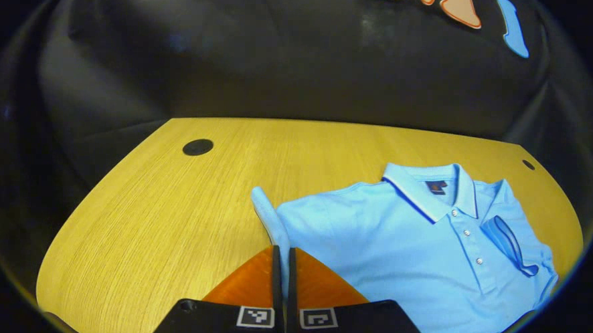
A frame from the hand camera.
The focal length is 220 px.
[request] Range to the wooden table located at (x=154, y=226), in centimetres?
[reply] 18.4 centimetres.
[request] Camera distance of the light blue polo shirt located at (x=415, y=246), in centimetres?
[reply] 18.6 centimetres.
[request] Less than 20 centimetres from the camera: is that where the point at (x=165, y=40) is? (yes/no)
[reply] No.
